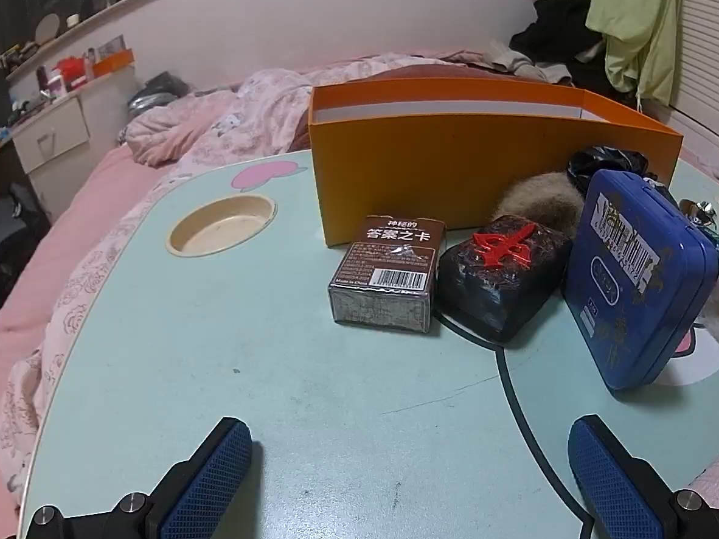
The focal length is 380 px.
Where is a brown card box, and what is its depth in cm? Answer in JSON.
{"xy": [381, 285], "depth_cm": 13.9}
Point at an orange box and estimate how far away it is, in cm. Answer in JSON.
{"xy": [418, 148], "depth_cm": 16.5}
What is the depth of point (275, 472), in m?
0.105
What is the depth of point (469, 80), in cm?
25.1
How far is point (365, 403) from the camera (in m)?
0.125
